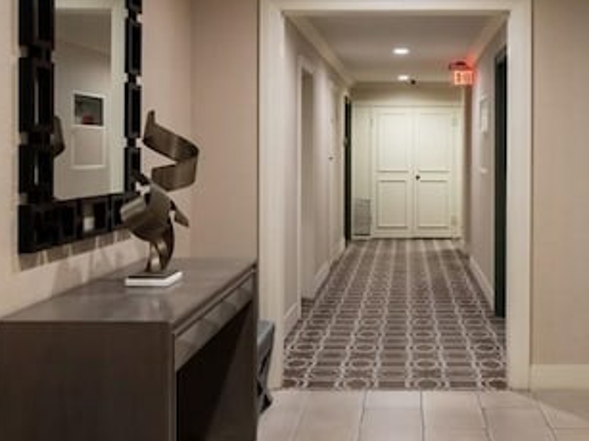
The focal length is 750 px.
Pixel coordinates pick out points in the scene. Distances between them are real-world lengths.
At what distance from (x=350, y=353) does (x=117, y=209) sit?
234cm

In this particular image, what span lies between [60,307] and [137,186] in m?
1.02

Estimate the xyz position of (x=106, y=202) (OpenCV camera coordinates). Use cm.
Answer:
(-68, -7, 293)

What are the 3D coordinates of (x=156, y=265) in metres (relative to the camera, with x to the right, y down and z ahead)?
(-0.48, 0.16, 2.78)

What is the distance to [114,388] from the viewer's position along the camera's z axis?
2145mm

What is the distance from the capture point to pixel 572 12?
12.6ft

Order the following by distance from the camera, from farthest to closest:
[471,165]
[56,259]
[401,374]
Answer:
[471,165], [401,374], [56,259]

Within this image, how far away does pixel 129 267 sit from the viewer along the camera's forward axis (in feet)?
10.6

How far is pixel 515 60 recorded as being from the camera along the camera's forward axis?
3.93 metres

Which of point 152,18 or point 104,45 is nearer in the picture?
point 104,45

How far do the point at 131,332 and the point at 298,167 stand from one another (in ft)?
12.6

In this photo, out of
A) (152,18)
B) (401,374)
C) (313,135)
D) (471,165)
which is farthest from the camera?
(471,165)

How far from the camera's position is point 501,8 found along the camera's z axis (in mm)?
3908

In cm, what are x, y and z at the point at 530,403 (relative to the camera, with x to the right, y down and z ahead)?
(122, 95, 377)

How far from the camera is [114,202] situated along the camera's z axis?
3.00 meters

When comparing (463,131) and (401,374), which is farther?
(463,131)

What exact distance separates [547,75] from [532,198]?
2.20 feet

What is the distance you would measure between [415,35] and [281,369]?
3.83m

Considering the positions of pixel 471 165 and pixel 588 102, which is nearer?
pixel 588 102

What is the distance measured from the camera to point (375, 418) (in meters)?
3.65

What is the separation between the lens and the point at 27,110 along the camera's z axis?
2391mm

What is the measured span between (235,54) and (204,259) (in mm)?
1284

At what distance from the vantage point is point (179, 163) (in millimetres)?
2853
